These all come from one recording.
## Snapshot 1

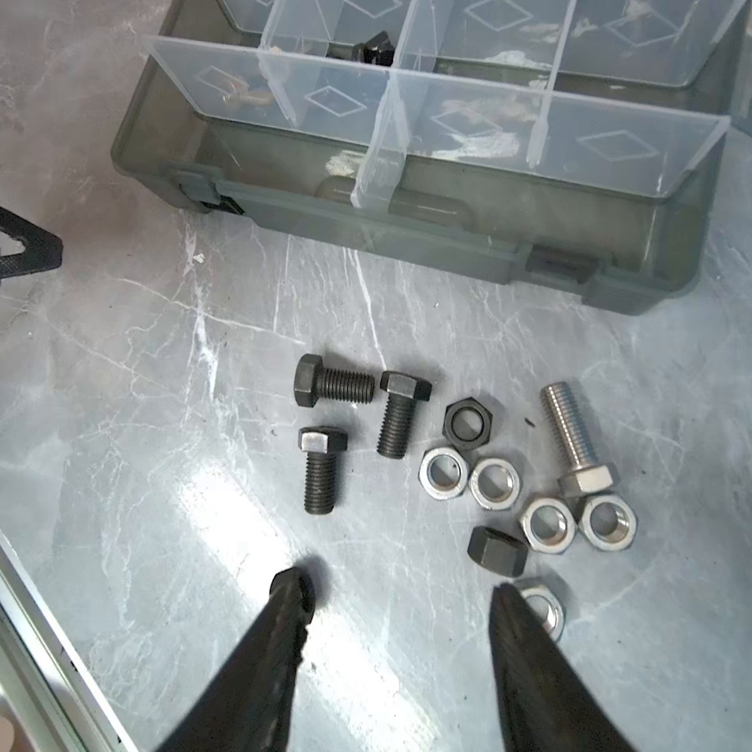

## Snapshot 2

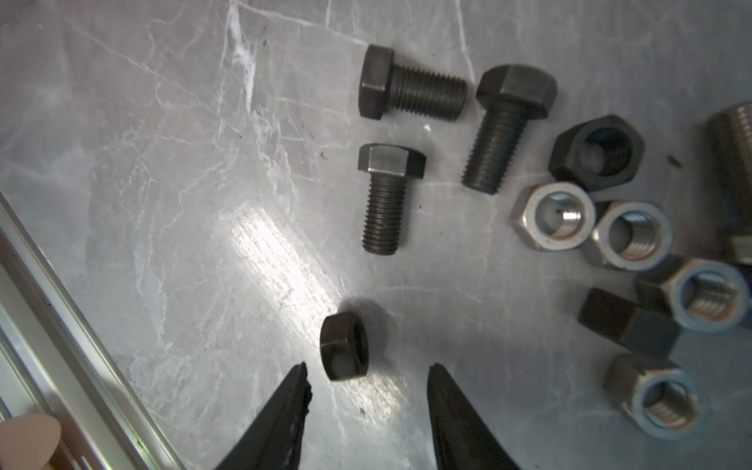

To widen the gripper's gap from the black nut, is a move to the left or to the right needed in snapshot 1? Left.
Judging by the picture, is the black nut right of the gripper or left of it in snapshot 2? Right.
